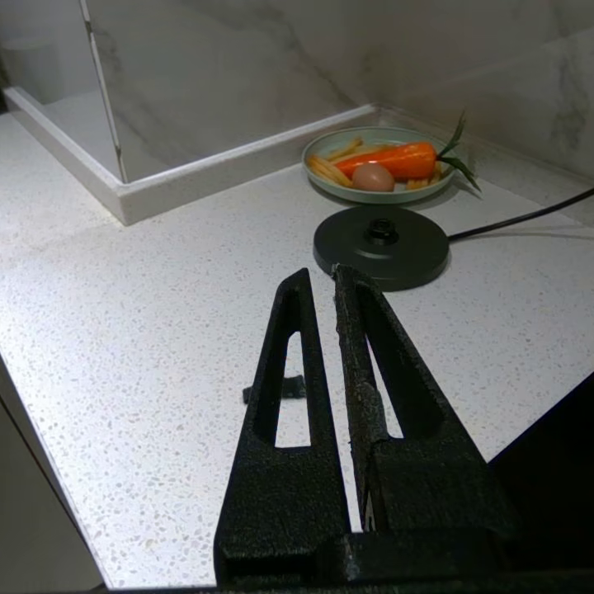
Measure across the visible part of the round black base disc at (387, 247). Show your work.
Real size: about 13.9 cm
Edge pixels: (318, 226), (445, 265)
Size in the image = sqrt((445 - 318)^2 + (265 - 226)^2) = 133 px
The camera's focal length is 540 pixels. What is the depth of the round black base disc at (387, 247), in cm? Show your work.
Depth = focal length * real size / size in the image = 540 * 13.9 / 133 = 56.4 cm
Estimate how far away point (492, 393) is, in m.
0.41
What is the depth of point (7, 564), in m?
0.81
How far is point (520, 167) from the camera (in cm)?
61.4
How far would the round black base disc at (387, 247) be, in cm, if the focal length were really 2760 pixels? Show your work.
Depth = focal length * real size / size in the image = 2760 * 13.9 / 133 = 288.5 cm
